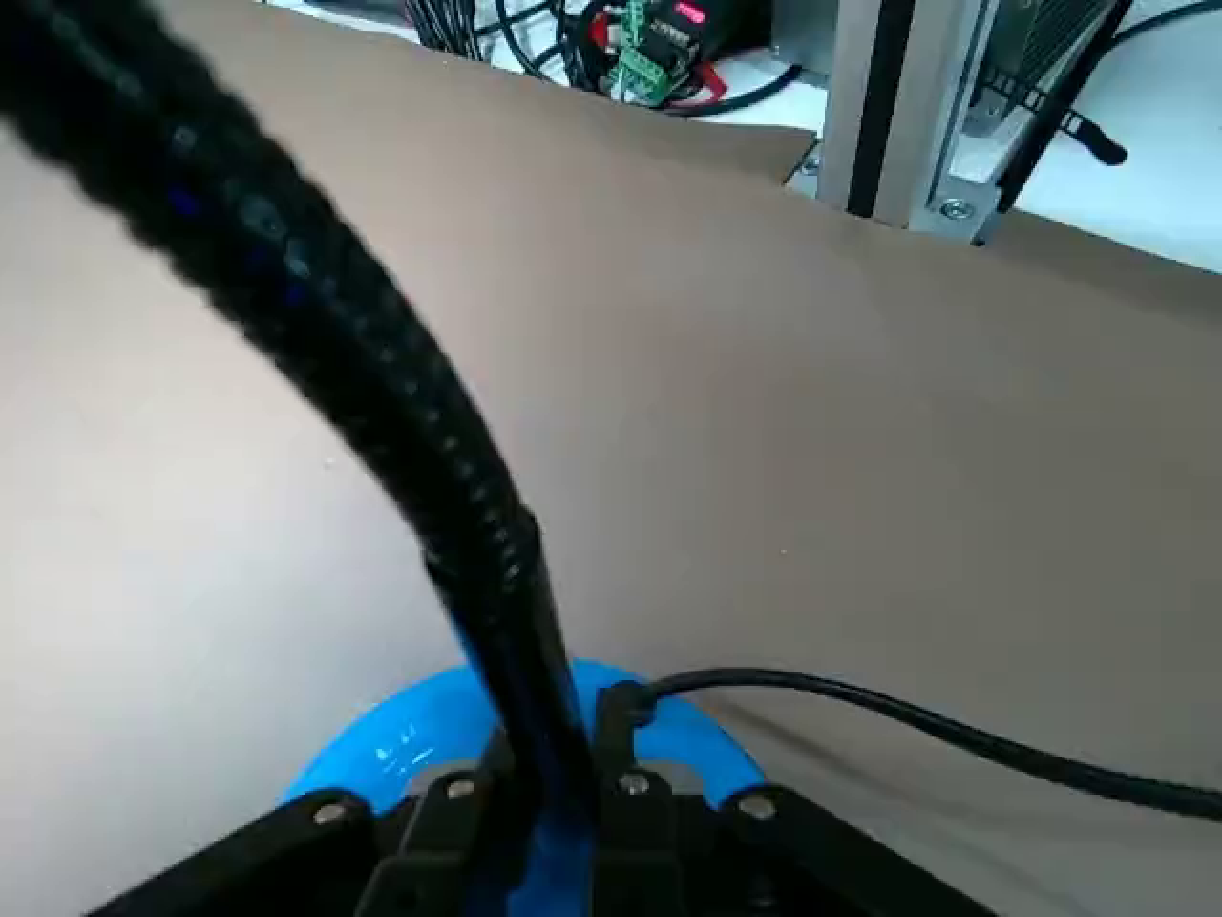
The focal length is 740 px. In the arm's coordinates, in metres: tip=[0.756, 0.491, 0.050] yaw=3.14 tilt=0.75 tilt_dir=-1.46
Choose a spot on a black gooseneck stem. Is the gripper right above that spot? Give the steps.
Black gooseneck stem: pixel (363, 363)
Spot straight below the gripper: (573, 720)
Gap right in the image ≈ 0.004 m
Gap up in the image ≈ -0.011 m, ignoring height (the point only appears above the landing spot because of the viewpoint)
Image right, in the arm's axes = (cos(yaw), sin(yaw)) = (cos(3.14), sin(3.14)) = (-1.000, 0.002)
Image up, in the arm's axes = (-sin(yaw), cos(yaw)) = (-0.002, -1.000)
Move = gap right * image right + gap up * image up = 0.004 * (-1.000, 0.002) + (-0.011) * (-0.002, -1.000) = (-0.004, 0.011) m
New position = tip + move = (0.756, 0.491) + (-0.004, 0.011) = (0.752, 0.502) m
Length of the move = sqrt((-0.004)^2 + 0.011^2) = 0.012 m
Lined up (within 0.02 m)? 0.012 < 0.02, so yes
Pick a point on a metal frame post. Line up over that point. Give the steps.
Metal frame post: pixel (896, 96)
Spot straight below the gripper: (573, 720)
Gap right in the image ≈ 0.104 m
Gap up in the image ≈ 0.185 m
Image right, in the arm's axes = (cos(yaw), sin(yaw)) = (cos(3.14), sin(3.14)) = (-1.000, 0.002)
Image up, in the arm's axes = (-sin(yaw), cos(yaw)) = (-0.002, -1.000)
Move = gap right * image right + gap up * image up = 0.104 * (-1.000, 0.002) + 0.185 * (-0.002, -1.000) = (-0.104, -0.185) m
New position = tip + move = (0.756, 0.491) + (-0.104, -0.185) = (0.652, 0.306) m
Length of the move = sqrt((-0.104)^2 + (-0.185)^2) = 0.212 m
Lined up before moving (within 0.02 m)? 0.212 >= 0.02, so no
